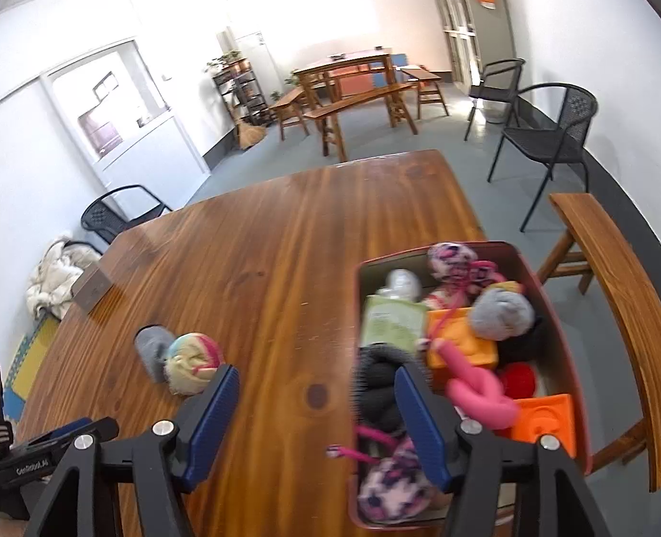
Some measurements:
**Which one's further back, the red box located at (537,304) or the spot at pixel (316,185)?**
The spot at pixel (316,185)

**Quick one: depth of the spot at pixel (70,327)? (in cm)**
50.4 cm

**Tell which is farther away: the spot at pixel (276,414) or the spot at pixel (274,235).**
The spot at pixel (274,235)

